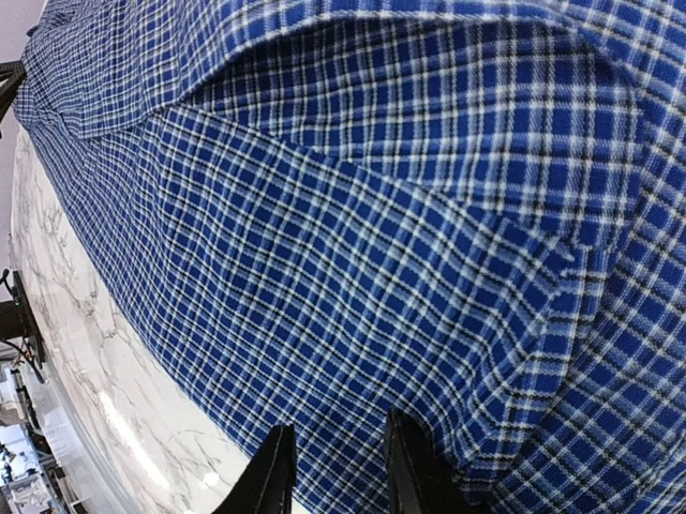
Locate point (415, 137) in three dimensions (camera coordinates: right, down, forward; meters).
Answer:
(0.018, -0.025, 0.077)

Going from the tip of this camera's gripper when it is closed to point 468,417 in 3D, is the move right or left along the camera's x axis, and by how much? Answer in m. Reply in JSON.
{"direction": "right", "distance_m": 0.028}

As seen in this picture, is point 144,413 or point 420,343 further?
point 144,413

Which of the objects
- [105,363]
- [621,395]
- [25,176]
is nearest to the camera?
[621,395]

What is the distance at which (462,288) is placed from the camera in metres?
0.072

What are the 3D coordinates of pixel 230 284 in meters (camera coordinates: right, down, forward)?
(-0.032, 0.009, 0.111)

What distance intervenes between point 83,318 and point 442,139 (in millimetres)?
289

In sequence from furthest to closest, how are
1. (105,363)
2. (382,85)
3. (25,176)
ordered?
(25,176) → (105,363) → (382,85)

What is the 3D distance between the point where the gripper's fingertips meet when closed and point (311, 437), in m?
0.013

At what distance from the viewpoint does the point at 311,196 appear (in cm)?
9.5

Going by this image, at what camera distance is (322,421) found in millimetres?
100

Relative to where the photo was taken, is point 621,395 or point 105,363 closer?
point 621,395

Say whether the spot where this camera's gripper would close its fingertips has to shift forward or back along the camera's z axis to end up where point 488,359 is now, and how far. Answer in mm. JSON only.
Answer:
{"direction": "back", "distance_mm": 25}

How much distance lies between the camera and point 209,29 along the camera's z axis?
0.303ft

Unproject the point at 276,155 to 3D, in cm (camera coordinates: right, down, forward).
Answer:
(-1.6, -2.7, 9.9)

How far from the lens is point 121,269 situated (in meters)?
0.158

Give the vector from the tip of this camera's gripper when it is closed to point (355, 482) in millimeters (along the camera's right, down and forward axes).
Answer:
(5, 16, 2)

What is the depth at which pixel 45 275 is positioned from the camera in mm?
319

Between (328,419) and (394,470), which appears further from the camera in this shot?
(328,419)

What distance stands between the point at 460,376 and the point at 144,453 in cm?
24.1

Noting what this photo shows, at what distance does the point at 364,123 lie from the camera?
84 millimetres

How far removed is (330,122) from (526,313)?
6.4 cm

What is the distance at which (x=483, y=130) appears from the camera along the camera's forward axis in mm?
65

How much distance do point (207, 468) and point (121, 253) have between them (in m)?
0.117

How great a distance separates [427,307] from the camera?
0.254 ft

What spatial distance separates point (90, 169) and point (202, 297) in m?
0.137

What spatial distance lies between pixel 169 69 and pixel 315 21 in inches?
2.78
